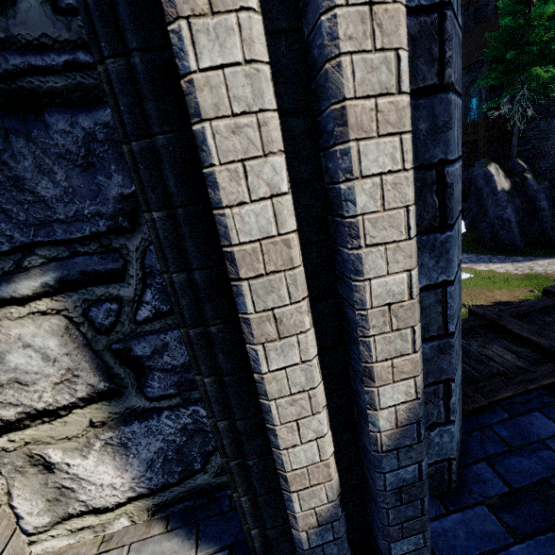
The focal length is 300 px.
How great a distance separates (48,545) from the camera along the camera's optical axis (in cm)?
175

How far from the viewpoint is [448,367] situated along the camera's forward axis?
1387mm

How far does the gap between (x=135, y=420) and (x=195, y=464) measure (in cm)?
45

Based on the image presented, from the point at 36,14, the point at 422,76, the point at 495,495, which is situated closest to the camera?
the point at 422,76

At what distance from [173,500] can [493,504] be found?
5.69ft

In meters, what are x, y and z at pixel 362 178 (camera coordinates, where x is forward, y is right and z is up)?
(0.80, 0.23, 0.26)

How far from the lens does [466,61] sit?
2581cm

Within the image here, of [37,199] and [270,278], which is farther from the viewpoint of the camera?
[37,199]

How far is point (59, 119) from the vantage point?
1.19 m

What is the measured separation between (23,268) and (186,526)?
1611 mm

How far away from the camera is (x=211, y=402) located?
3.70ft

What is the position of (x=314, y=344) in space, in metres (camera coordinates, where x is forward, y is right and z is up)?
(0.97, 0.12, -0.22)

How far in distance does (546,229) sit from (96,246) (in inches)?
1069

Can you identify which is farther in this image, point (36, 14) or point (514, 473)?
point (514, 473)

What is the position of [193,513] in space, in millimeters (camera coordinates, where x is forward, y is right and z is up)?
(1799, -484, -1378)

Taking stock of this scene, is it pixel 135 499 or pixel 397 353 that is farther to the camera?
pixel 135 499

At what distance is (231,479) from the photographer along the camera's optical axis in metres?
1.28

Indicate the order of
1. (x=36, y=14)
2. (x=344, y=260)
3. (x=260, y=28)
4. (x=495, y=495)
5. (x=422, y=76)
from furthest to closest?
(x=495, y=495), (x=36, y=14), (x=422, y=76), (x=344, y=260), (x=260, y=28)

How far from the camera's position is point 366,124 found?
76cm

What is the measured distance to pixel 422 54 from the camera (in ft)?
3.26

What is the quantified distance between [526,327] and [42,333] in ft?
11.7

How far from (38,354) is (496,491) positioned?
2.40 m

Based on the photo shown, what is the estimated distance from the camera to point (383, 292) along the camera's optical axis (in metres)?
0.90
